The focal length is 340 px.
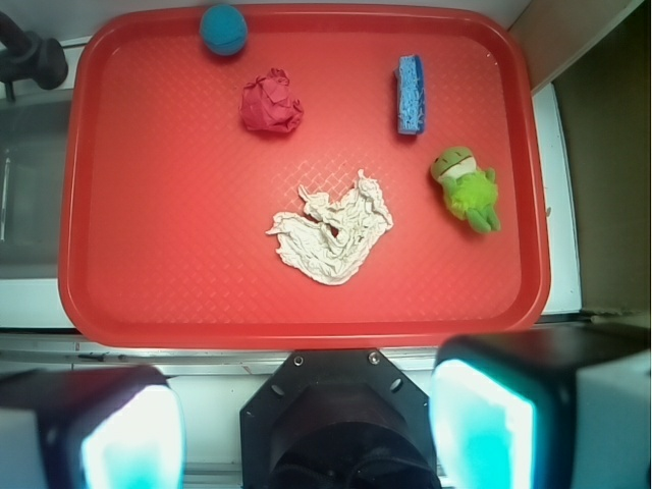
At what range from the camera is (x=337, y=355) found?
0.948 ft

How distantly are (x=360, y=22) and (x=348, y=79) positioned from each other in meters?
0.061

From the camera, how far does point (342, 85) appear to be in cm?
32.4

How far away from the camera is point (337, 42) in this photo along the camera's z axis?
1.077 ft

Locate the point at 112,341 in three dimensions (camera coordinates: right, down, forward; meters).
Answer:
(-0.173, 0.081, 0.287)

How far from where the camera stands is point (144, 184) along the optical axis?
1.035 feet

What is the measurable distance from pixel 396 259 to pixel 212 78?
251 millimetres

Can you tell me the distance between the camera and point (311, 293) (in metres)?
0.311

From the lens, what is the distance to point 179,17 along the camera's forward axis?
31.8 cm

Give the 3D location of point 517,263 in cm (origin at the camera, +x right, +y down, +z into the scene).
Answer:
(20.0, 1.3, 31.7)

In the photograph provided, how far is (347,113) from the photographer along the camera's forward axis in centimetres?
32.2

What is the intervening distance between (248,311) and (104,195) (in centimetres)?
17.8

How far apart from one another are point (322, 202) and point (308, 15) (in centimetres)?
18.6

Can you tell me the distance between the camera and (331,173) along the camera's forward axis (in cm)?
31.8

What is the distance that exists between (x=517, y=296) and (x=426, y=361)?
0.106 meters

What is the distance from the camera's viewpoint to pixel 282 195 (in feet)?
1.038

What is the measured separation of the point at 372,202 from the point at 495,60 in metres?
0.203

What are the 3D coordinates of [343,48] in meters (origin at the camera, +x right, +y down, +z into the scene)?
(0.034, -0.201, 0.328)
